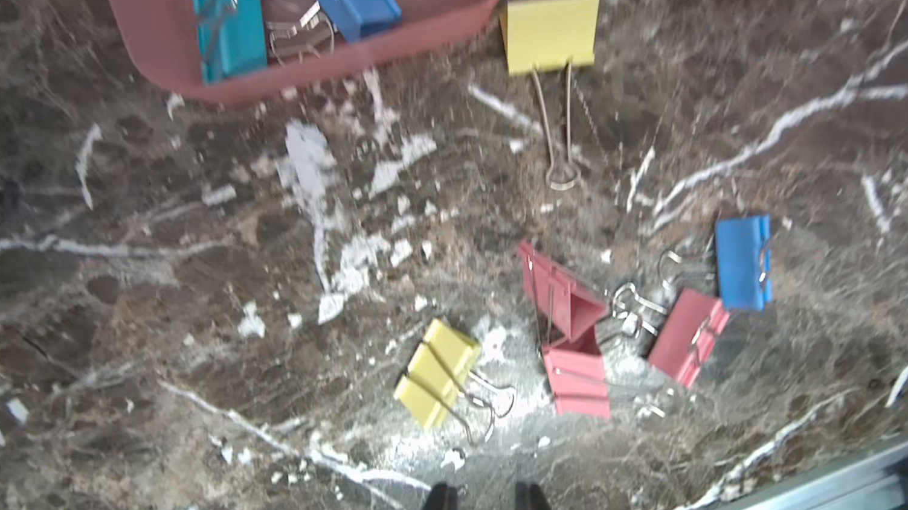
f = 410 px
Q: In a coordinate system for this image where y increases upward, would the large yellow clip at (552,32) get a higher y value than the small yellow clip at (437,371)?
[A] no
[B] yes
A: [B]
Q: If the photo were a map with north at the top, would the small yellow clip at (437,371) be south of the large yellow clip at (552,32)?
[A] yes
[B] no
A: [A]
